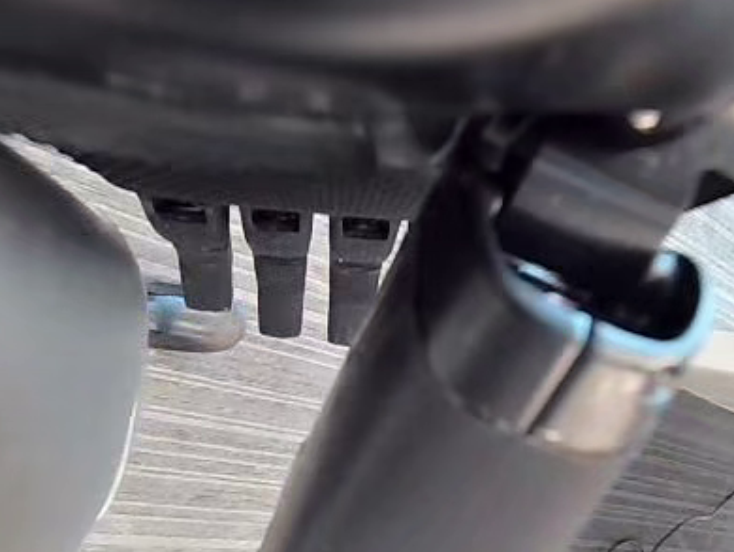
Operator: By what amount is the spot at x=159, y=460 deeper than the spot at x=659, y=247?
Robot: 24.7 inches
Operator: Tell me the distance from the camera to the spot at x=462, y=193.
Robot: 2.5 inches
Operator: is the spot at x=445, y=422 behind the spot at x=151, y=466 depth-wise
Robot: no
